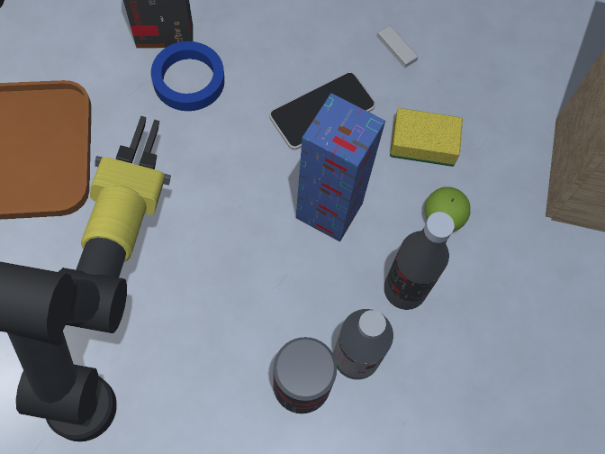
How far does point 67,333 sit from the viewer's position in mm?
992

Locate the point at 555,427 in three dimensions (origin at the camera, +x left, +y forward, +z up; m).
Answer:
(-0.327, 0.969, -0.259)

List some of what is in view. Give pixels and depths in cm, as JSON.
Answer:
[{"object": "block", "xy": [397, 46], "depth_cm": 116.7}, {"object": "sponge", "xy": [426, 137], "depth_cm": 107.7}, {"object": "phone", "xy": [311, 102], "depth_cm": 112.8}, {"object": "can", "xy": [303, 375], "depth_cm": 87.3}]

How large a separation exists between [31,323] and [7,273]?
5.1 centimetres

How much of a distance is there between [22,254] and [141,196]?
0.224m

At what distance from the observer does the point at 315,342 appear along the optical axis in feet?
2.912

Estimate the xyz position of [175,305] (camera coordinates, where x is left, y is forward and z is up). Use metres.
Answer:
(0.169, 1.011, -0.105)

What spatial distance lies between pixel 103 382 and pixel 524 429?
535 mm

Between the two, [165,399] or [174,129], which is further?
[174,129]

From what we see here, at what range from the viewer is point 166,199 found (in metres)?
1.069

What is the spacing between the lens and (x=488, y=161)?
1112 mm

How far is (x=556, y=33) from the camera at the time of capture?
120.4 centimetres

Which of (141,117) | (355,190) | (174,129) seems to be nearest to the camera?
(355,190)

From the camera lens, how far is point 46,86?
111.7 centimetres

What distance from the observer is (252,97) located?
1136 mm

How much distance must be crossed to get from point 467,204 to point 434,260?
0.615ft

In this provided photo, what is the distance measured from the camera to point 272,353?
99.2cm

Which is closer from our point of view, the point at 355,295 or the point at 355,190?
the point at 355,190
